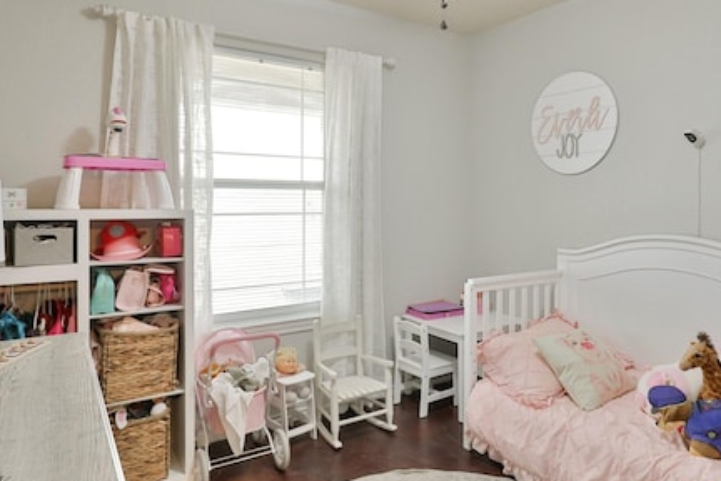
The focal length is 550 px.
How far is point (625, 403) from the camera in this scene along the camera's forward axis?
2.41 m

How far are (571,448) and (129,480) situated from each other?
1.88 metres

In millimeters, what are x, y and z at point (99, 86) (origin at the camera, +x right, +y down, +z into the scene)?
(-1235, -744, 2718)

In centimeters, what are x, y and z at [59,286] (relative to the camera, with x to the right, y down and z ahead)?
(-125, 18, 248)

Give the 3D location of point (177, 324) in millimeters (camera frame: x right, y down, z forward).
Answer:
(-828, 378, 2678)

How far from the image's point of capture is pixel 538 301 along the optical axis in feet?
10.2

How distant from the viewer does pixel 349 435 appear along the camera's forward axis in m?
3.15

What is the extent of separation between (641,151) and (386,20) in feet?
5.88

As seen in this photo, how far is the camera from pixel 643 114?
276cm

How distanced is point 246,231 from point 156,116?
77cm

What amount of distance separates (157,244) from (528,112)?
231 centimetres

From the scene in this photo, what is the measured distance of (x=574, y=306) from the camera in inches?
122

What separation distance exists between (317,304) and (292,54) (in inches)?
58.6

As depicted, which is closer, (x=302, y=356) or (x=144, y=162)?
(x=144, y=162)

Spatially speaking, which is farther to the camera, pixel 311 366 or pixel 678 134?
pixel 311 366

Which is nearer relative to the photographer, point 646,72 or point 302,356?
point 646,72

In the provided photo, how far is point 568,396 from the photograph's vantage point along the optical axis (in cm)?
251

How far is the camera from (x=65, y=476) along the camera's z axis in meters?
1.00

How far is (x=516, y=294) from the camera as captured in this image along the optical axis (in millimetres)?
3134

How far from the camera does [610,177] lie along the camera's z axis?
117 inches

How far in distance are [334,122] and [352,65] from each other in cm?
37
